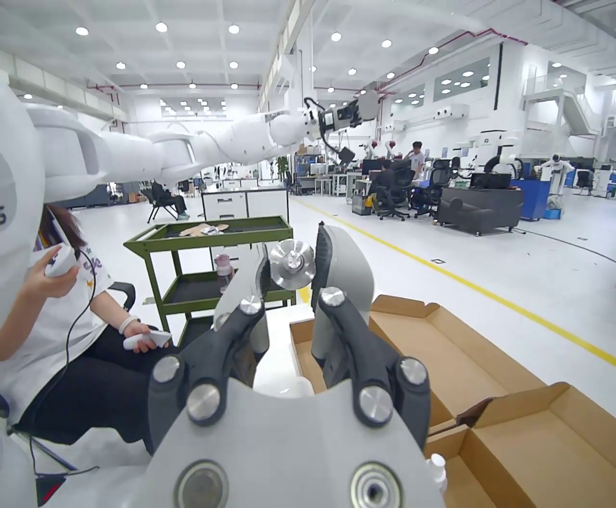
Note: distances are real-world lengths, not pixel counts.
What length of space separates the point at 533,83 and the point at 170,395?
714.3 cm

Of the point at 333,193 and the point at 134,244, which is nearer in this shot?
the point at 134,244

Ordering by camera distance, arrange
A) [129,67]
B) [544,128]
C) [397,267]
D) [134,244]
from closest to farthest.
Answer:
[134,244] → [397,267] → [544,128] → [129,67]

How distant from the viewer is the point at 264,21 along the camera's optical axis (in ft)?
13.715

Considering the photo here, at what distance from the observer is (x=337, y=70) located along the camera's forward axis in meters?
6.002

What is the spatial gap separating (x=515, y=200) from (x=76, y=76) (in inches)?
365.82

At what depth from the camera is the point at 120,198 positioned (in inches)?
227.30

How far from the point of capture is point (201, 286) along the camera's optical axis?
1305mm

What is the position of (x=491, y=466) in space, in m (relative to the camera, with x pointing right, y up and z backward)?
(0.269, -0.314, -0.278)

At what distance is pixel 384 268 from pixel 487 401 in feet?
6.624

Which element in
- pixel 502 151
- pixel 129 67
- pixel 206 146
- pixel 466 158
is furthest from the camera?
pixel 129 67

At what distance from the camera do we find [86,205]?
5.302m

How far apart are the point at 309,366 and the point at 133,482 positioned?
523 millimetres

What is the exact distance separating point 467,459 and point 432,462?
172 millimetres

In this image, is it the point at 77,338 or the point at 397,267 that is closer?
the point at 77,338

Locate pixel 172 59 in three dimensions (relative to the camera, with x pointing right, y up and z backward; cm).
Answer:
(-302.0, 432.9, -519.0)

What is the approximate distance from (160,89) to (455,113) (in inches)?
311.49

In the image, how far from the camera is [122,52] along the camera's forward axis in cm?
459.5

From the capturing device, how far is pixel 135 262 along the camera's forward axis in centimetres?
266.4

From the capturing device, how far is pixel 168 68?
18.066 feet

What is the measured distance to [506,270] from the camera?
206.3 centimetres

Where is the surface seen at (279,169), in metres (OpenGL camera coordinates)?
(-0.548, 1.941, -6.071)

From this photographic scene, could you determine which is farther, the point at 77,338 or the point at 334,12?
the point at 334,12
